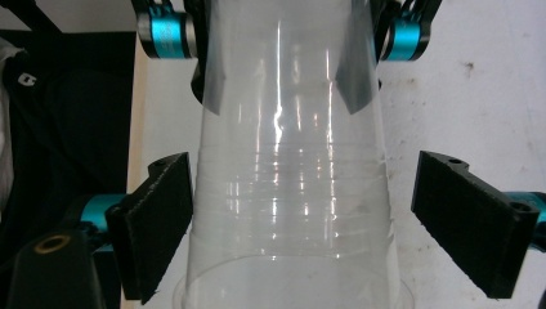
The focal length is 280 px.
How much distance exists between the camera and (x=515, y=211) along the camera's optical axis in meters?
0.061

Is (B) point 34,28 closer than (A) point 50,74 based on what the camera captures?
No

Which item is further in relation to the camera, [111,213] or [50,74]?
[50,74]

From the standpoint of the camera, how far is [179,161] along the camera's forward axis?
87 mm

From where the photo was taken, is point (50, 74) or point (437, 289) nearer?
point (437, 289)

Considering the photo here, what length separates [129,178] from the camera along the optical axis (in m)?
0.205

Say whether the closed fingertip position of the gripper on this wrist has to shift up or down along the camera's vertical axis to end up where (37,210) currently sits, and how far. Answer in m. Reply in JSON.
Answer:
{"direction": "down", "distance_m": 0.058}

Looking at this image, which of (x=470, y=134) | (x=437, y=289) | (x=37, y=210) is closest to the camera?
(x=437, y=289)

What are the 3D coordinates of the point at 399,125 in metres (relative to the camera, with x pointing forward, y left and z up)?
(0.213, -0.097, 0.022)

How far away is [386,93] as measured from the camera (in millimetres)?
218

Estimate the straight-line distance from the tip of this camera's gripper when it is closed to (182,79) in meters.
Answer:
0.149

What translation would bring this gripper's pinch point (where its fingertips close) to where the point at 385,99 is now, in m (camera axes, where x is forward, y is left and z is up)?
(0.105, -0.079, 0.049)

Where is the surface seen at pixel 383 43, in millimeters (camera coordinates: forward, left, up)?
(107, -42, 42)

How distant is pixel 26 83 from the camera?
0.354 meters

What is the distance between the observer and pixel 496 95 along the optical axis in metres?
0.218

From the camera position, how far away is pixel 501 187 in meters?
0.204

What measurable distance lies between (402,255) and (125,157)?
0.335 meters

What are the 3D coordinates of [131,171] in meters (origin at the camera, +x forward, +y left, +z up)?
(0.206, 0.104, -0.013)

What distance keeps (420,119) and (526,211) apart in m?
0.169

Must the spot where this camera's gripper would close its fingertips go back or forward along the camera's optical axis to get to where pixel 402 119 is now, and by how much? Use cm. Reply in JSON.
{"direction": "forward", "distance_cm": 10.2}

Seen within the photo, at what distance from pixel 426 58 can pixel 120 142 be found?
356mm

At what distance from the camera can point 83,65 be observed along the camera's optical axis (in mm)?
422

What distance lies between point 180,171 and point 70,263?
41 mm

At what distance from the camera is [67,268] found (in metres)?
0.049

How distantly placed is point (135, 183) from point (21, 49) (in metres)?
0.356

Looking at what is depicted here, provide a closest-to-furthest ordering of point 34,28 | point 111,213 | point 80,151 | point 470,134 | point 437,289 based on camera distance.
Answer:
point 111,213, point 437,289, point 470,134, point 80,151, point 34,28

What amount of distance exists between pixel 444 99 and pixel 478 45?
2.26 inches
